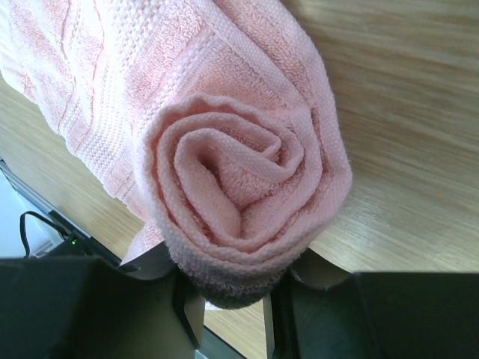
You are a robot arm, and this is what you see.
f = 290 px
Estimate how far the rolled towel seen at (239, 187) sits to the left or right of the gripper tips. Report lengths in millimeters. Answer: 3 millimetres right
Estimate how far from the lens the rolled towel seen at (239, 187) is. Report lengths in millimeters. Answer: approximately 99 millimetres
